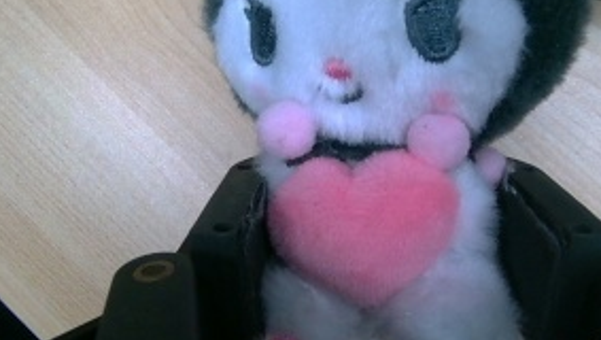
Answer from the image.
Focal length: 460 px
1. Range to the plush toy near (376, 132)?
roughly 2.9 inches
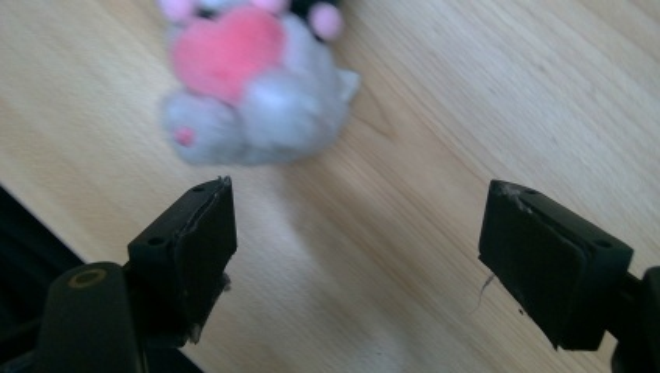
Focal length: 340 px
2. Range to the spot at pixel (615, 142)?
roughly 5.0 inches
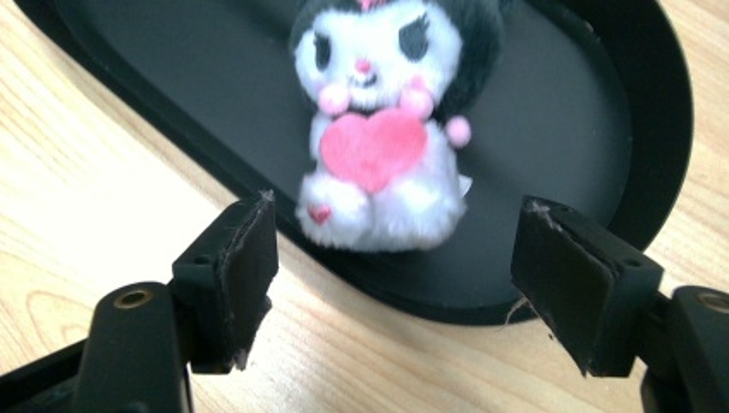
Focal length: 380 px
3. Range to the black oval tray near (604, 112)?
roughly 6.2 inches
